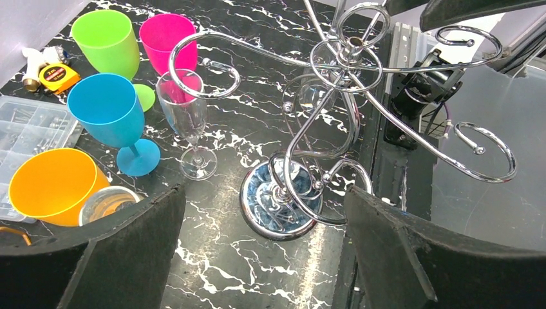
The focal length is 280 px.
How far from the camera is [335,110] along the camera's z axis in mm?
598

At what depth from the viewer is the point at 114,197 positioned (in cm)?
29.8

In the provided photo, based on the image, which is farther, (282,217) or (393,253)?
(282,217)

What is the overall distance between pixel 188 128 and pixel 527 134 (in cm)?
74.4

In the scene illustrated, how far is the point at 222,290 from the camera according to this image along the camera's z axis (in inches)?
16.53

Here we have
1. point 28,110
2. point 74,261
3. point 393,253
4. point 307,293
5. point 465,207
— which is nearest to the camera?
point 74,261

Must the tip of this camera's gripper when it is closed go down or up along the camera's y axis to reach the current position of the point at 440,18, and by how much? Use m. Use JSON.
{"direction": "up", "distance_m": 0.115}

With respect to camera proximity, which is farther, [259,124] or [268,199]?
[259,124]

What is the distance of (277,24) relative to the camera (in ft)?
2.300

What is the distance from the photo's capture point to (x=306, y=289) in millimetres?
433

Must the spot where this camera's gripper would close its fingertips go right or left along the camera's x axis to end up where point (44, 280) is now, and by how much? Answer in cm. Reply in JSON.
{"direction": "left", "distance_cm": 4.3}

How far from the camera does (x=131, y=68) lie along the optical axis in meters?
0.454

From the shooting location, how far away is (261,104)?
0.583m

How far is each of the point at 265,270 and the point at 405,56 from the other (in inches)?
24.20

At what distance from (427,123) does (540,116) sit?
0.306 meters

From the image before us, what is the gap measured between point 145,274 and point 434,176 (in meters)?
0.585

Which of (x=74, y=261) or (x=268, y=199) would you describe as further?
(x=268, y=199)

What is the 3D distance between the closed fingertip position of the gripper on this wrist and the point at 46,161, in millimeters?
308

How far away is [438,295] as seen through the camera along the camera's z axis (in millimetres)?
69

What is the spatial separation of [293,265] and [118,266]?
399 mm

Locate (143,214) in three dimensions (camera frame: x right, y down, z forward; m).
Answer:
(-0.045, 0.021, 0.101)

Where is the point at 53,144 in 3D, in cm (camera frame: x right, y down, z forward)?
(-34.8, -2.1, 44.7)

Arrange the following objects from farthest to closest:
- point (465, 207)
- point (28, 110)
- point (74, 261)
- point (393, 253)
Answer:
point (465, 207) > point (28, 110) > point (393, 253) > point (74, 261)

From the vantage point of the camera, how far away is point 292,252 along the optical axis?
17.92 inches

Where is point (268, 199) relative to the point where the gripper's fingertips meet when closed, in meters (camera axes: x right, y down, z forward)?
(0.004, 0.054, 0.321)

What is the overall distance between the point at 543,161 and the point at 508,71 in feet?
0.862

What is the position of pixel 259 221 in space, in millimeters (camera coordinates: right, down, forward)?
(-13, 105, 455)
